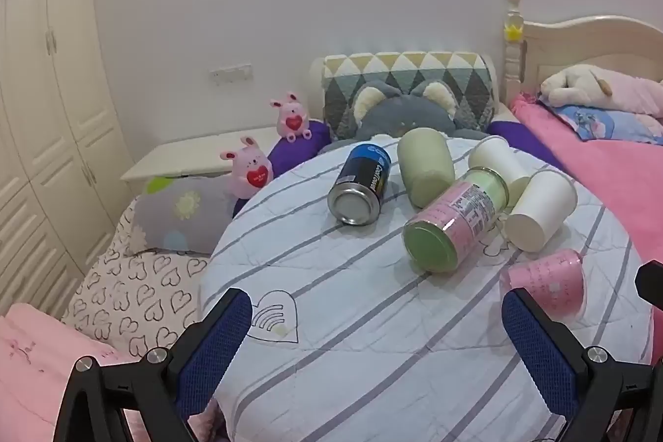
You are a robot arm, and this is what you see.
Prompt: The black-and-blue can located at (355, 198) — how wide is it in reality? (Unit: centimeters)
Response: 5.7 cm

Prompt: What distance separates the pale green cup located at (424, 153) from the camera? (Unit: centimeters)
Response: 38.9 cm

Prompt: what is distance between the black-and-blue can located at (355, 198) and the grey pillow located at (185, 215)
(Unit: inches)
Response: 34.6 in

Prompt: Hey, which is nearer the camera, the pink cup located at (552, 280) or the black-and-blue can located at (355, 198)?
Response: the pink cup

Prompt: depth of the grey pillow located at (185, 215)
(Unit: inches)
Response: 36.7 in

